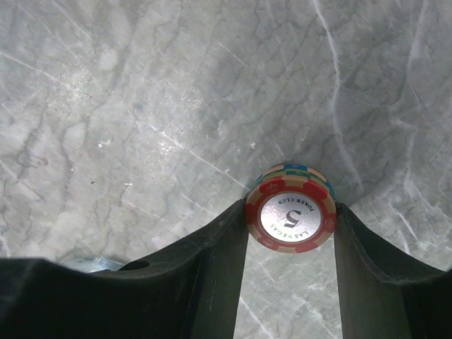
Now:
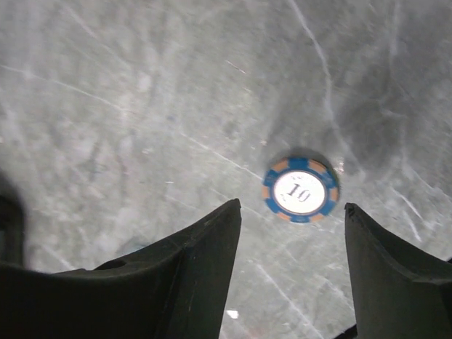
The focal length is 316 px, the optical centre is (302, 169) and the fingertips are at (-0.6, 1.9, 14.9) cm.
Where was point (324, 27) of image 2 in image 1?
[341, 16]
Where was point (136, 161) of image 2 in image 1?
[86, 156]
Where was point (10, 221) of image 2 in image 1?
out of view
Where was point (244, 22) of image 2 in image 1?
out of view
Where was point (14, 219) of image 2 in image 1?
out of view
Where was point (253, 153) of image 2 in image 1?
[238, 157]
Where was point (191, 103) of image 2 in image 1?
[167, 90]
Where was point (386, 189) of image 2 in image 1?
[384, 205]
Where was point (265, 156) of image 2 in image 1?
[252, 161]
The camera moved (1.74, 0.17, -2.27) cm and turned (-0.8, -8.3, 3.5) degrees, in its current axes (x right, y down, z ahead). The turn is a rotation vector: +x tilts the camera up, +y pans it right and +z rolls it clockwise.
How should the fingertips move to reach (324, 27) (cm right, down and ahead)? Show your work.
In image 1: (341, 16)
Lens distortion: small
Without the rotation = (341, 16) rotated by (0.8, 8.3, -3.5) degrees = (379, 3)
Shift in x = 379 − 324 = 55 px
Pixels from centre = 379 − 302 = 77 px
Depth = (focal length × move right − pixels from centre × move ahead) ÷ shift = (316 × 1.74 − 77 × (-2.27)) ÷ 55 = (549.84 − (-174.79)) ÷ 55 = 724.63 ÷ 55 = 13.2 cm
Right of the camera = (x − centre x) × depth ÷ focal length = (324 − 302) × 13.2 ÷ 316 = 0.9 cm
Down from the camera = (y − centre y) × depth ÷ focal length = (27 − 169) × 13.2 ÷ 316 = -5.9 cm
From the fingertips = (right, down, depth) − fingertips = (0.9, -5.9, 13.2) − (-0.6, 1.9, 14.9) = (1.5, -7.8, -1.7) cm
Is that point where the fingertips would close? no
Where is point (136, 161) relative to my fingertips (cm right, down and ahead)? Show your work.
In image 1: (86, 156)
Lens distortion: small
Without the rotation = (86, 156) rotated by (0.8, 8.3, -3.5) degrees = (147, 164)
Shift in x = 147 − 136 = 11 px
Pixels from centre = 147 − 302 = -155 px
Depth = (focal length × move right − pixels from centre × move ahead) ÷ shift = (316 × 1.74 − (-155) × (-2.27)) ÷ 11 = (549.84 − 351.85) ÷ 11 = 197.99 ÷ 11 = 18.0 cm
Right of the camera ≈ -9.6 cm
Down from the camera ≈ -0.4 cm
From the fingertips = (right, down, depth) − fingertips = (-9.6, -0.4, 18.0) − (-0.6, 1.9, 14.9) = (-9.0, -2.3, 3.1) cm
Is that point where the fingertips would close? no
